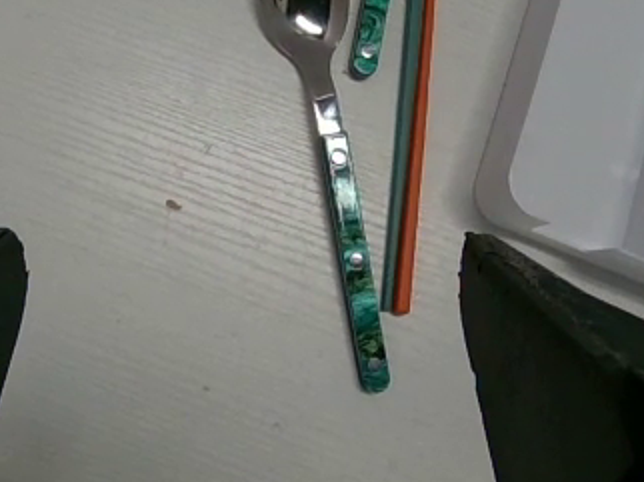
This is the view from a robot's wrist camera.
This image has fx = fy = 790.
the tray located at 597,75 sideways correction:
right 17 cm
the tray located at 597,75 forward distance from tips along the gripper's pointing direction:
20 cm
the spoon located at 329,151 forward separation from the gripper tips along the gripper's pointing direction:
15 cm
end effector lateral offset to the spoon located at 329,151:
right 3 cm
